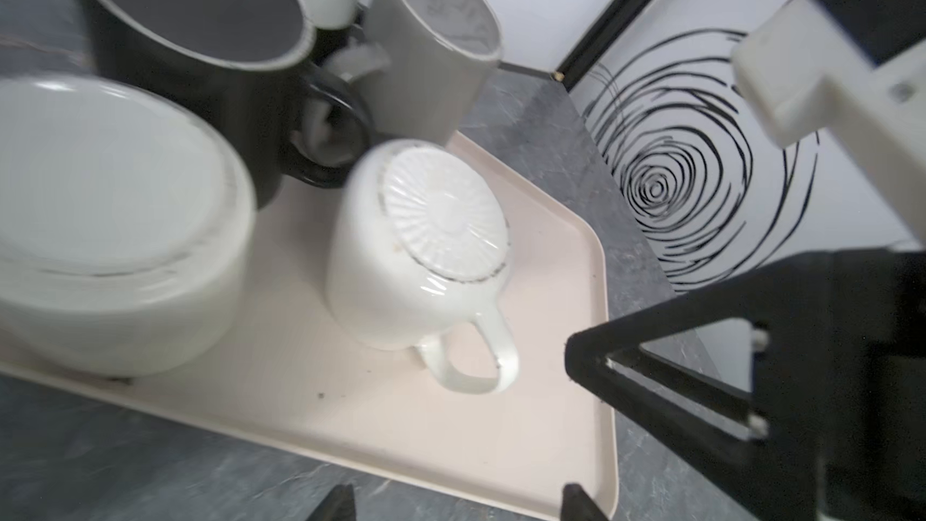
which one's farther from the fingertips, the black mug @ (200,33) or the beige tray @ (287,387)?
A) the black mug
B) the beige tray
A)
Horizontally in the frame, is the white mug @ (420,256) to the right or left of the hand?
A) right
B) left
B)
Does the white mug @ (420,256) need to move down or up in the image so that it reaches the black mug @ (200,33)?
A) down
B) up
B)
